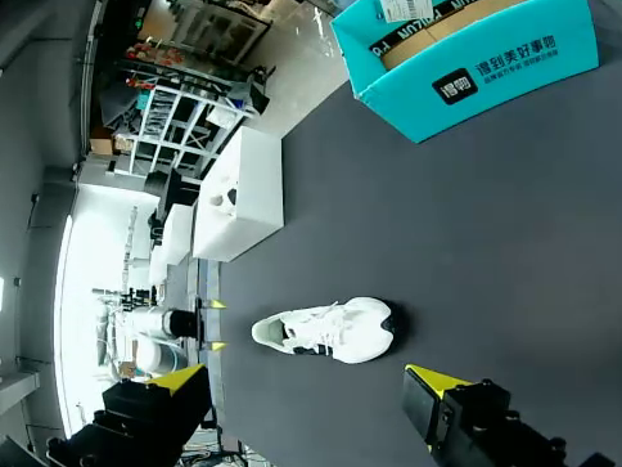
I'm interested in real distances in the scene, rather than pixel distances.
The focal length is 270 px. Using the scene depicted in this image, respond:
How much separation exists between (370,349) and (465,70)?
420 mm

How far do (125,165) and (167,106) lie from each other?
2056 mm

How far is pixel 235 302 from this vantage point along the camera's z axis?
881 millimetres

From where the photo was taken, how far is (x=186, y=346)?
1352mm

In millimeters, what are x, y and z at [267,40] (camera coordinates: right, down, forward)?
(-720, -3434, 3825)

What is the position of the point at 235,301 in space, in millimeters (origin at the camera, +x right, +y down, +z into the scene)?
(-258, 229, 876)

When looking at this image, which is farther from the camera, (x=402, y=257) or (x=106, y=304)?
(x=106, y=304)

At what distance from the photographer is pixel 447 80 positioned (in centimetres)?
29.2

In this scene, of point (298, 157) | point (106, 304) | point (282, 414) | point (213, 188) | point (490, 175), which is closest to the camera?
point (490, 175)

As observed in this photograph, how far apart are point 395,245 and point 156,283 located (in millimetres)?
2927

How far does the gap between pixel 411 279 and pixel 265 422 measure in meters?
0.593

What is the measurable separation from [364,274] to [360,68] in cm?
36.5

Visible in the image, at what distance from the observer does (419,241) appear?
39.9 cm

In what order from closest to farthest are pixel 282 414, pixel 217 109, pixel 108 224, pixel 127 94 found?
pixel 282 414, pixel 127 94, pixel 217 109, pixel 108 224

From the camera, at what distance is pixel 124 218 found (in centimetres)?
407.0

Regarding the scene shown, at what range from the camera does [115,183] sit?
4.096 m

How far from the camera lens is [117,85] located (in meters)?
2.355

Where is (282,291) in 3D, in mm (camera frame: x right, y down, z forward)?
(-73, 146, 670)

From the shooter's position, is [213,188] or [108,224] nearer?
[213,188]

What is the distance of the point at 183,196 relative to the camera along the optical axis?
12.238 feet

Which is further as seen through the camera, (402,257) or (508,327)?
(402,257)

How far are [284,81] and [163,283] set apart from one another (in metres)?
2.608

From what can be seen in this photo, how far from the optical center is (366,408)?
0.396 m
